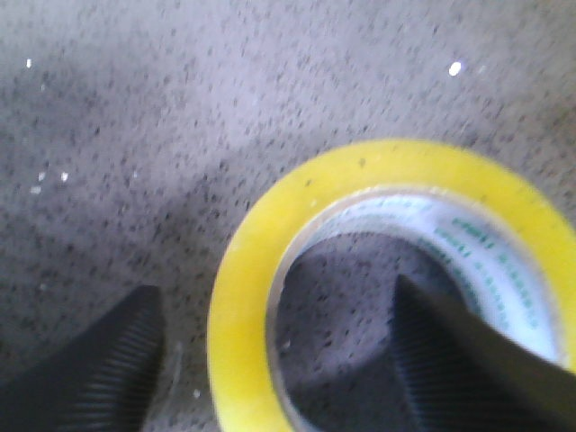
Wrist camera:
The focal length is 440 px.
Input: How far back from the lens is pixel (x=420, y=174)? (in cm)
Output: ~13.6 centimetres
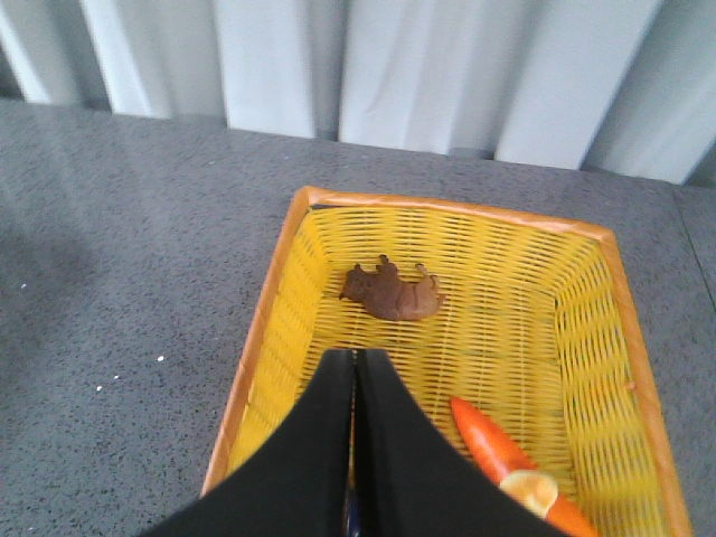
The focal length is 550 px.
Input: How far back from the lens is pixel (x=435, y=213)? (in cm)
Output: ~49.0 centimetres
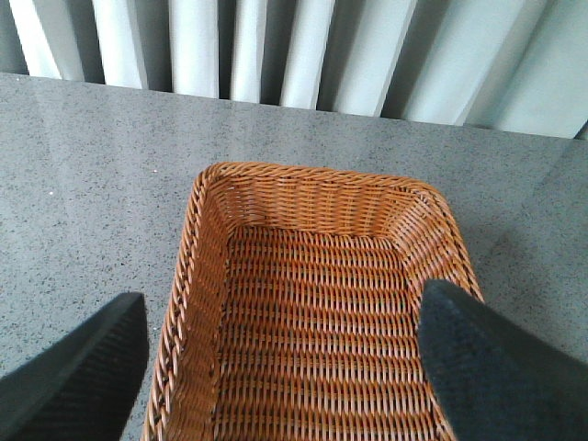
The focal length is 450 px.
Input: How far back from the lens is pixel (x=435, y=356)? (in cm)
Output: ~9.9 centimetres
